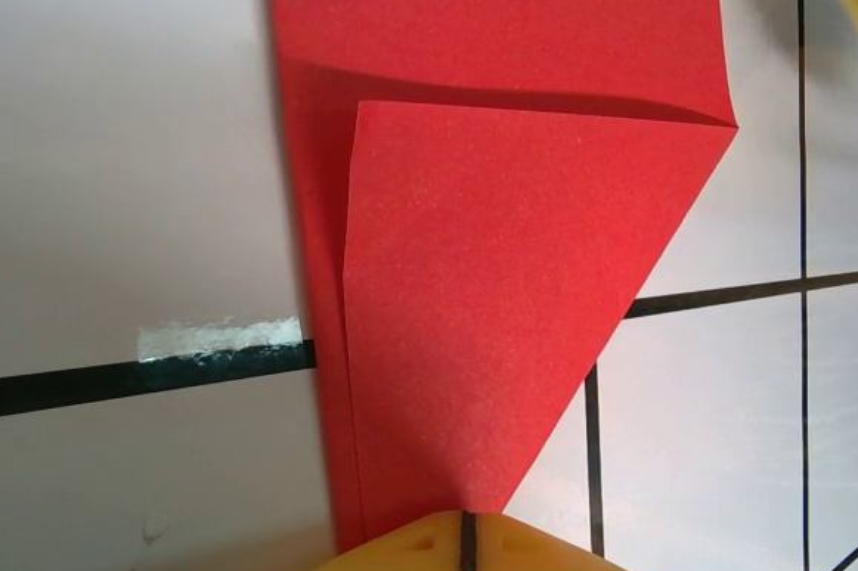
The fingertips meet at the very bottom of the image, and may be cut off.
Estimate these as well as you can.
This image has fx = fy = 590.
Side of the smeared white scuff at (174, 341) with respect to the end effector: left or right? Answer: left
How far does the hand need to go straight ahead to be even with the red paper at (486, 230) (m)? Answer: 0.022 m
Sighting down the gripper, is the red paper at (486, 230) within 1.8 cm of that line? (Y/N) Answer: N
